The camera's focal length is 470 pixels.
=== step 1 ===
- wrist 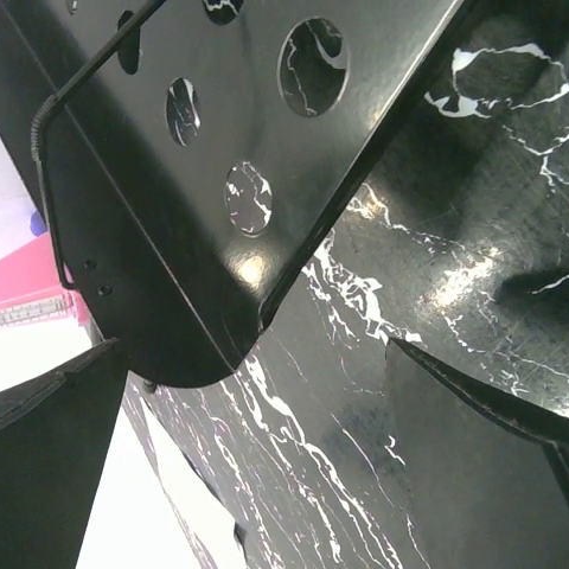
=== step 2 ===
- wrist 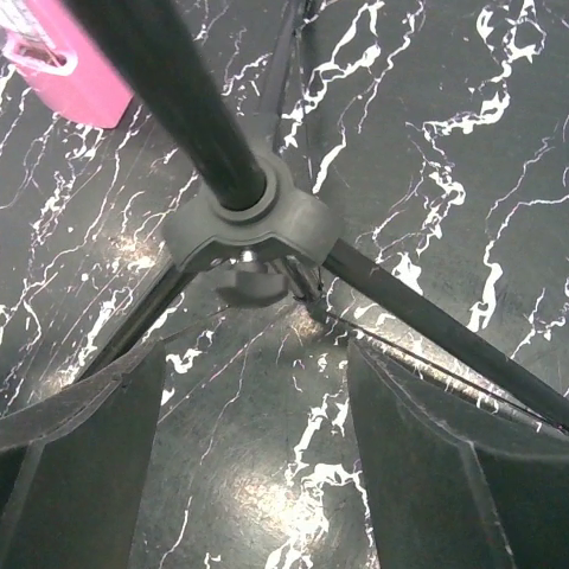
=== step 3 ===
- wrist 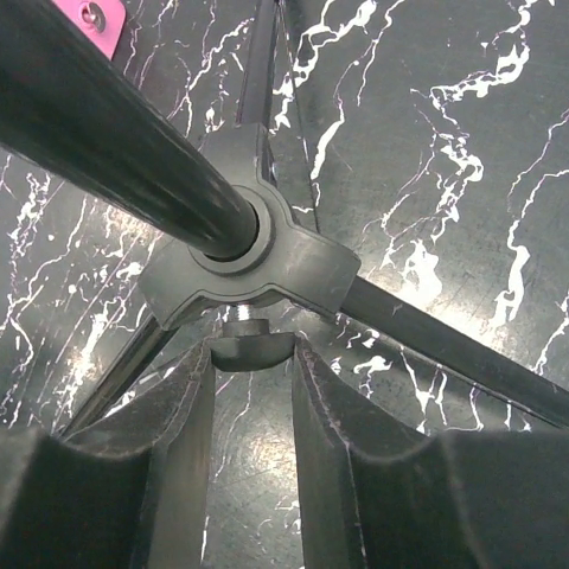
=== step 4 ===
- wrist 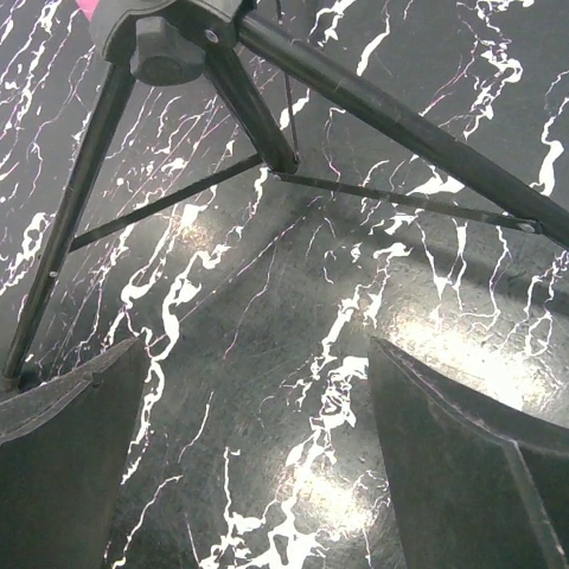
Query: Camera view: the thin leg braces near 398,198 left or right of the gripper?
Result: right
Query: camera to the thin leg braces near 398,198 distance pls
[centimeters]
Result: 30.5 centimeters
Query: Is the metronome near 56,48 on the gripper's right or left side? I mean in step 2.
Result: left
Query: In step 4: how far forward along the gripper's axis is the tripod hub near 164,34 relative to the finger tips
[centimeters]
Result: 9.0 centimeters
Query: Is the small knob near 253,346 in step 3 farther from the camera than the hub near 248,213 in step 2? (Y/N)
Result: N
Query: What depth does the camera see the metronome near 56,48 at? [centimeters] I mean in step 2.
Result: 36.3 centimeters
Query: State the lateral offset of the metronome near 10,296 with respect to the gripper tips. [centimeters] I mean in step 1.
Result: left by 25.6 centimeters
